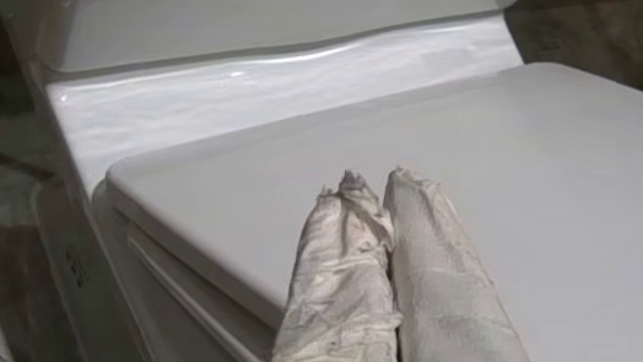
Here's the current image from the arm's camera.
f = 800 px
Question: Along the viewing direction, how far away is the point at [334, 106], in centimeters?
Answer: The point at [334, 106] sits about 61.8 centimeters away.

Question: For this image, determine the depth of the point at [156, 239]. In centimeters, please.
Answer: Roughly 45.6 centimeters.

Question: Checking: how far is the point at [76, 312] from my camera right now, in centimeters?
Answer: Approximately 87.1 centimeters.

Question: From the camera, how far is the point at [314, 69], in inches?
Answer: Somewhere near 24.5 inches.

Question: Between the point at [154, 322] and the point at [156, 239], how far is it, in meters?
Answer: It comes to 0.052 meters.

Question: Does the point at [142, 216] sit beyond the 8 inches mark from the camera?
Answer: yes

